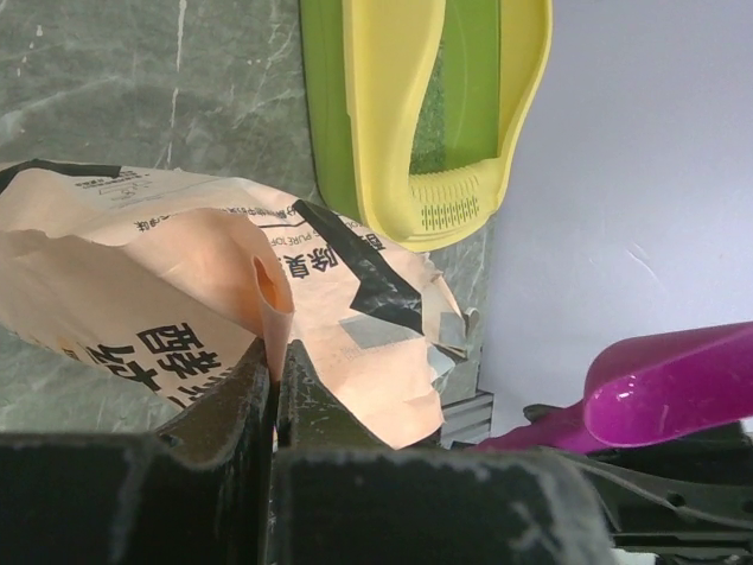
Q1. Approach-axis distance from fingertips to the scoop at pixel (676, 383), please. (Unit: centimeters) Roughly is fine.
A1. 4

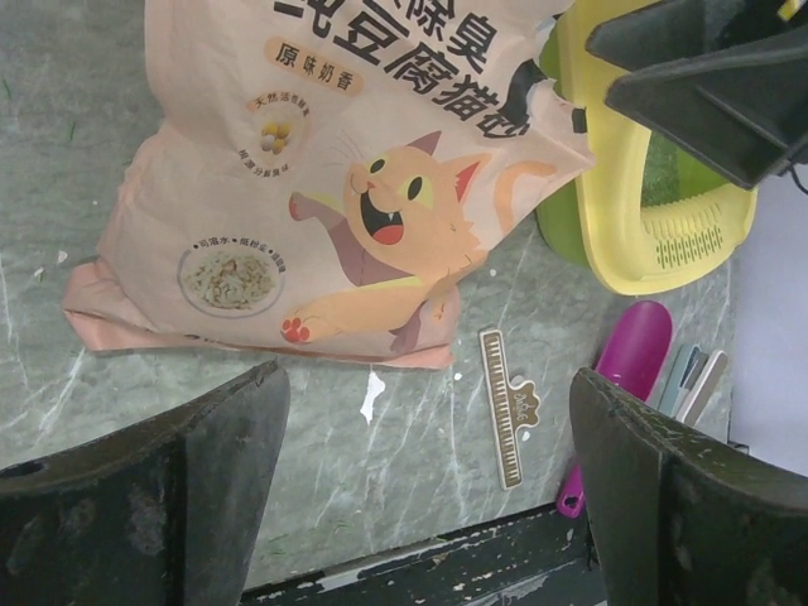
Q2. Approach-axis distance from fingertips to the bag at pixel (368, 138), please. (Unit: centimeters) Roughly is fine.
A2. 16

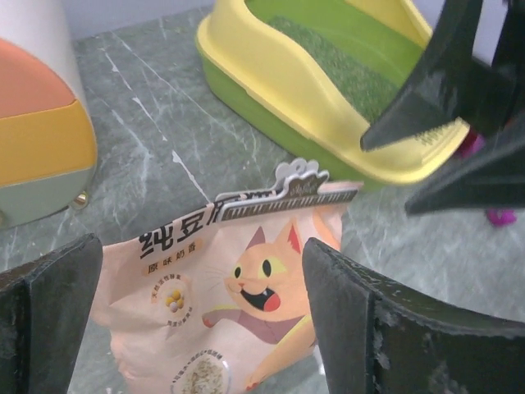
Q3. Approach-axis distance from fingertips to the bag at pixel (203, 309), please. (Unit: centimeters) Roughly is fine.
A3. 3

